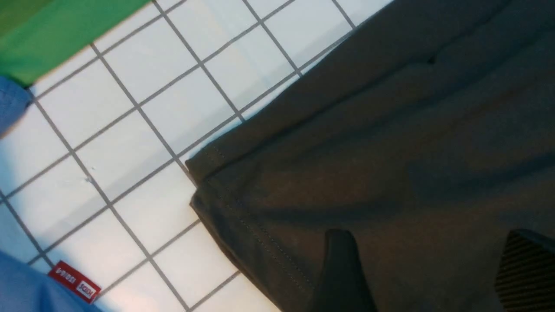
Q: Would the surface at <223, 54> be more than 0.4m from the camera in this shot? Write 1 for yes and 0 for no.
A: 0
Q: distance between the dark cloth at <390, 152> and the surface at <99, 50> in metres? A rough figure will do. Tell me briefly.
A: Roughly 0.19m in a straight line.
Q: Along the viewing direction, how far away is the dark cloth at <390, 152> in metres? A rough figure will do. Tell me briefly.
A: Around 0.25m.
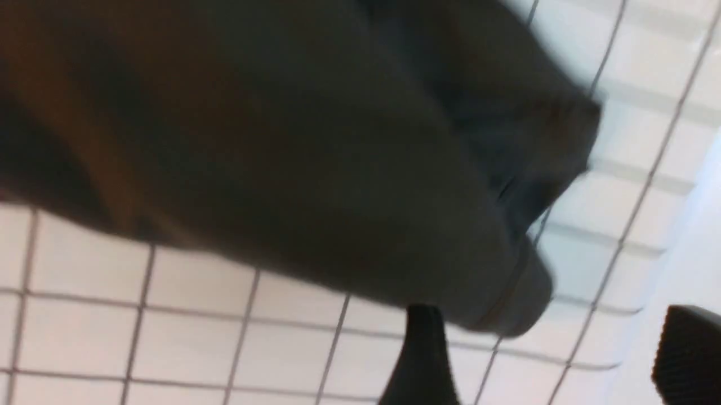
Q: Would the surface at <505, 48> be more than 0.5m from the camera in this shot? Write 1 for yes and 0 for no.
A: 0
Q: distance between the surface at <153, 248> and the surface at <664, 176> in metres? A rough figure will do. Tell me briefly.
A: Roughly 0.26m in a straight line.
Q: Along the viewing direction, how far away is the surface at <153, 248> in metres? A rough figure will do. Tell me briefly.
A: Around 0.23m.
